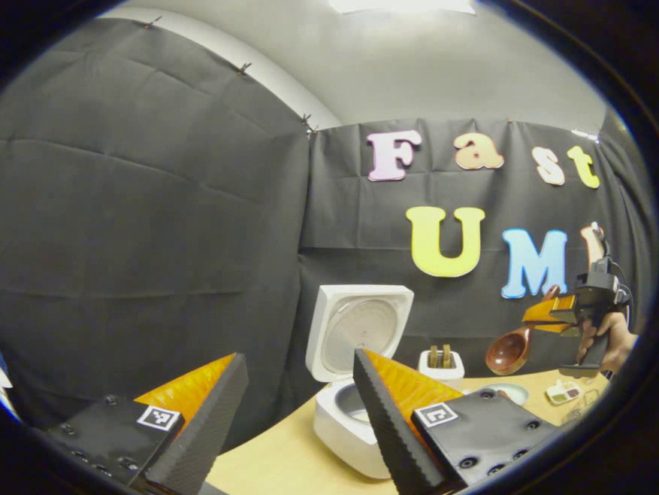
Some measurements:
From the lens, the white rice cooker seen at [344, 421] is about 35.1 cm away.
The distance from the white chopstick holder seen at [440, 365] to the white rice cooker seen at [344, 421] is 32.8 cm.
Taking depth into account, the surface at [221, 198] and the surface at [271, 82] are 202.6 cm apart.
Depth-wise, the surface at [271, 82] exceeds the surface at [285, 370] by 77.6 cm.
From the surface at [267, 260] to the surface at [386, 178] it is 74.2 cm.
The white chopstick holder seen at [440, 365] appears at a camera distance of 53.3 cm.
The camera is separated from the surface at [187, 393] by 8.0 cm.
